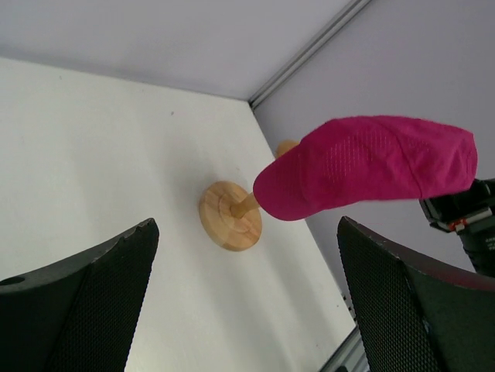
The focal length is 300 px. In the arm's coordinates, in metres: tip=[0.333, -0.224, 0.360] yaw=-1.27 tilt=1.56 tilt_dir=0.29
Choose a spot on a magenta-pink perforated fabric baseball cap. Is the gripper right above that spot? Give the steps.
Magenta-pink perforated fabric baseball cap: at (356, 159)
Spot straight below the gripper: (62, 344)
Gap right in the image ≈ 0.147 m
Gap up in the image ≈ 0.138 m
Image right, in the arm's axes = (cos(yaw), sin(yaw)) = (cos(-1.27), sin(-1.27)) = (0.296, -0.955)
Image up, in the arm's axes = (-sin(yaw), cos(yaw)) = (0.955, 0.296)
Move = gap right * image right + gap up * image up = 0.147 * (0.296, -0.955) + 0.138 * (0.955, 0.296) = (0.175, -0.100) m
Goal = tip + move = (0.333, -0.224) + (0.175, -0.100) = (0.508, -0.324) m
Length of the move = sqrt(0.175^2 + (-0.100)^2) = 0.202 m
Lined up (within 0.02 m)? 0.202 >= 0.02, so no
